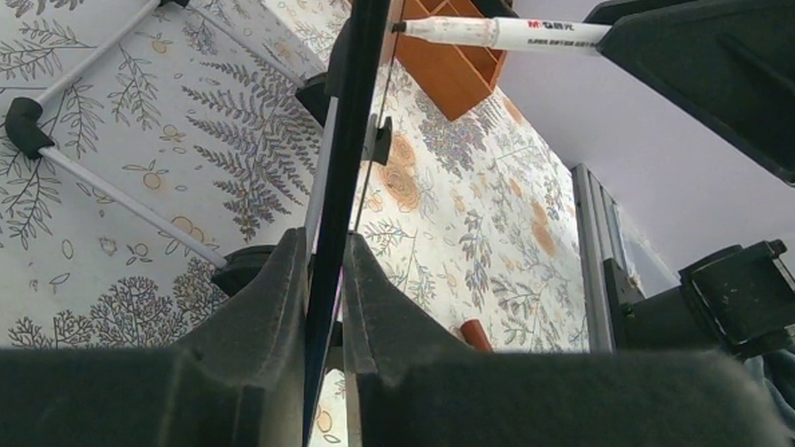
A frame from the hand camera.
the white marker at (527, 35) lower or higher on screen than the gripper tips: higher
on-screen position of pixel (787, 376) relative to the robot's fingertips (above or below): below
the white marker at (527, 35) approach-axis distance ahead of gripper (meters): 0.071
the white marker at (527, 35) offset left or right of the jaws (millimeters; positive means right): 64
